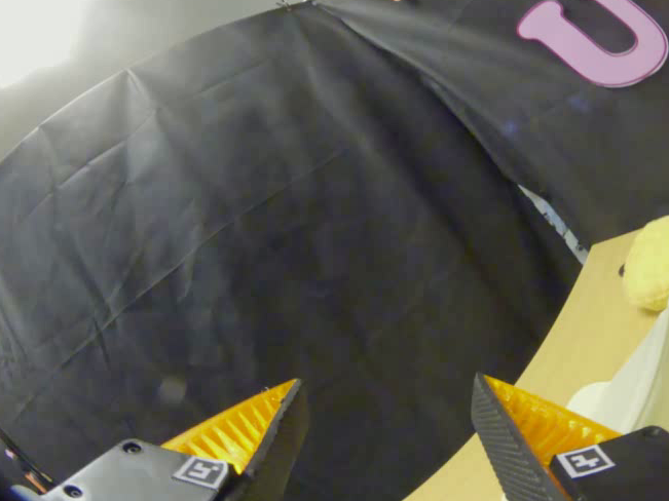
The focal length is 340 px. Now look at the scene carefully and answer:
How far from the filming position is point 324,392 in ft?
1.90

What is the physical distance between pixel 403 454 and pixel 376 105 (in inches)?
36.89

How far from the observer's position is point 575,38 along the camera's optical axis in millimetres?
457

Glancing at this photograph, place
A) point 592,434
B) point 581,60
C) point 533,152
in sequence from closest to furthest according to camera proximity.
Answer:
1. point 592,434
2. point 581,60
3. point 533,152

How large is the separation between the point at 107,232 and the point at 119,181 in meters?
0.13

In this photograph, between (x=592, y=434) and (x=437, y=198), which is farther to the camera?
(x=437, y=198)

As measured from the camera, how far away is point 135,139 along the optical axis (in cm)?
64.7

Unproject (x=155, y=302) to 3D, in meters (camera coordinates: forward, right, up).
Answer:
(0.574, -0.345, -0.110)

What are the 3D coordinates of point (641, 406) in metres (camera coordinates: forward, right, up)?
(0.143, 0.219, -0.136)

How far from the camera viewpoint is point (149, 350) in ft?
1.79

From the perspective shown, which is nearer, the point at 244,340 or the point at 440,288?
the point at 244,340

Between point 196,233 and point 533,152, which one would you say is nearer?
point 196,233

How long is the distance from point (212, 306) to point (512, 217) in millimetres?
745

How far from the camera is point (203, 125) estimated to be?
68.7 centimetres

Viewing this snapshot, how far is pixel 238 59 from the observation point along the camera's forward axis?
760 mm

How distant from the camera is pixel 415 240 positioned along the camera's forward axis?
2.303 feet

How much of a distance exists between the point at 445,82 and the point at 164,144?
2.518 ft

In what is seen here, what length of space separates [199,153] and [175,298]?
1.141 feet

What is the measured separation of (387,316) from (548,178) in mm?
640

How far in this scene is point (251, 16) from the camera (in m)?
0.83

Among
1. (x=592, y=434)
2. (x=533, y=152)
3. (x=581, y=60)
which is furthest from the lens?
(x=533, y=152)

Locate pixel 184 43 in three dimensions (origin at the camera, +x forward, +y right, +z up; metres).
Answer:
(0.748, -0.485, 0.694)

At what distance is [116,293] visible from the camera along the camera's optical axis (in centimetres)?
56.3
